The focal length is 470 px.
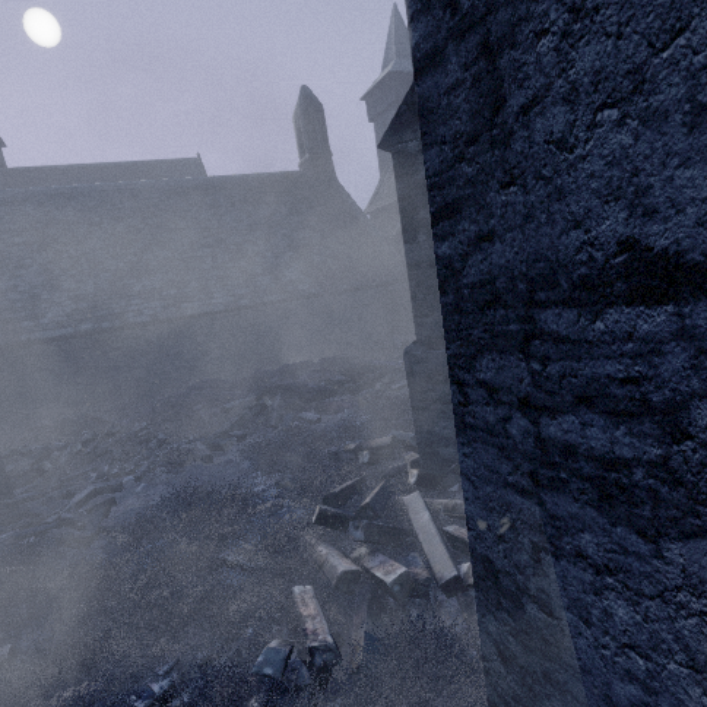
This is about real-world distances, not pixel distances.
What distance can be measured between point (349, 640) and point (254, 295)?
15.9m

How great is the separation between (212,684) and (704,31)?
15.6ft

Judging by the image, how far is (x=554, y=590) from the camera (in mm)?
1900

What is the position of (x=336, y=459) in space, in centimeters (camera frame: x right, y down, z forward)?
(-29, 185, 801)

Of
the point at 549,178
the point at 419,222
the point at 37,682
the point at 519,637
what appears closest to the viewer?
the point at 549,178

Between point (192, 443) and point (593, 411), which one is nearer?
point (593, 411)

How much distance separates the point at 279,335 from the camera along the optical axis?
1916 cm

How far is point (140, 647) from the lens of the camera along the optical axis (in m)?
4.18

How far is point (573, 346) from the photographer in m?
1.59

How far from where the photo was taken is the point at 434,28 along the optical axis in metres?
1.93

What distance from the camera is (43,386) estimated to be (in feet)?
52.5

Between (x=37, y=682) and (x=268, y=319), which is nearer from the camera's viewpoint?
(x=37, y=682)

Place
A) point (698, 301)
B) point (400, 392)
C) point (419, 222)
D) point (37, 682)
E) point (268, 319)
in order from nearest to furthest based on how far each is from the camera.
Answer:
point (698, 301)
point (37, 682)
point (419, 222)
point (400, 392)
point (268, 319)

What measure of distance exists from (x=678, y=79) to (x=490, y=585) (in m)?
2.19

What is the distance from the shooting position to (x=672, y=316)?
4.16 ft

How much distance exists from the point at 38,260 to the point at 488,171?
815 inches

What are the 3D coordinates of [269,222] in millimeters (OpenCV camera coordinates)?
(-3865, -5979, 22048)

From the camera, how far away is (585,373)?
1564 millimetres

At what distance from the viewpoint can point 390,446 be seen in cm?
758

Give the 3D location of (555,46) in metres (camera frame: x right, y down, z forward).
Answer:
(0.61, -0.91, 1.45)

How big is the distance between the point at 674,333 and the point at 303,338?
1855cm

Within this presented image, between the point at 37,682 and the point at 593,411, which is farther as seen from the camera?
the point at 37,682

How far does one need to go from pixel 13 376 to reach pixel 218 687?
16.1m
